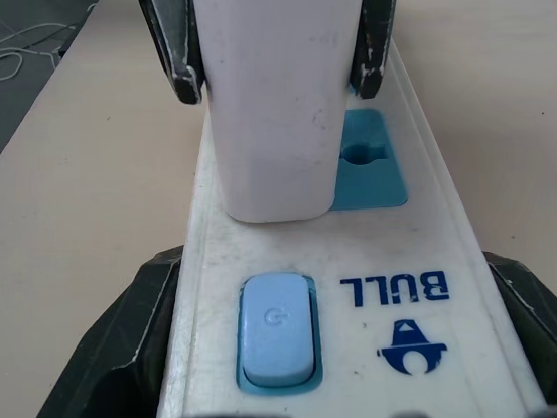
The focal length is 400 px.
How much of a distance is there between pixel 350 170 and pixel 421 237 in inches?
0.86

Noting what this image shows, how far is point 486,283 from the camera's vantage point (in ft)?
0.225

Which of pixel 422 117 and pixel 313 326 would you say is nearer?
pixel 313 326

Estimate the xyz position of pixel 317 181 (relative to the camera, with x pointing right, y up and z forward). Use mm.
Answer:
(8, 5, 76)

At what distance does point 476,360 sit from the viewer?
61mm

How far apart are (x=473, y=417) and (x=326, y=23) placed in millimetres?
64

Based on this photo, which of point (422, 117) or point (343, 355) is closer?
point (343, 355)

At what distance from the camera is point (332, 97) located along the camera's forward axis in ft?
0.214

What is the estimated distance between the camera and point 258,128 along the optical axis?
0.067 metres

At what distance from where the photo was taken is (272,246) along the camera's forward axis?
77 millimetres

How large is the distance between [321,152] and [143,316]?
1.65 inches

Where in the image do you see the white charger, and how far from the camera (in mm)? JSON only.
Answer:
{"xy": [272, 99], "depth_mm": 64}

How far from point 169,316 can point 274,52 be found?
1.88 inches

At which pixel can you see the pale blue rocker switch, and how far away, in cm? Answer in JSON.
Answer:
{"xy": [274, 327], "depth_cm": 6.5}

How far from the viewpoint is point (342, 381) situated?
62mm

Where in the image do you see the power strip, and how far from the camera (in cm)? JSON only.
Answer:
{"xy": [378, 249], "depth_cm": 7.5}

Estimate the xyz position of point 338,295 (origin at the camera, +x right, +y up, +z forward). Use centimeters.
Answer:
(1.1, -1.5, 7.0)

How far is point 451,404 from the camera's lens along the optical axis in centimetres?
5.9

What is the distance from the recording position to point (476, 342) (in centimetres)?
6.3
